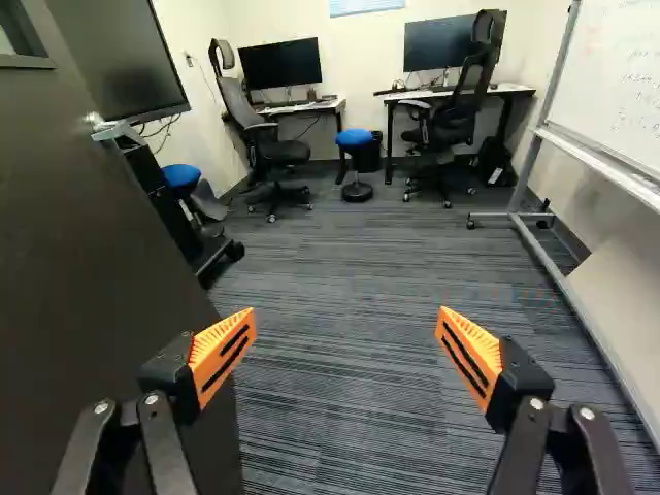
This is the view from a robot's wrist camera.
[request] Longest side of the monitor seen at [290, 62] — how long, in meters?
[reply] roughly 0.753 m
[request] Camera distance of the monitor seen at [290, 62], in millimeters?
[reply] roughly 2327 mm
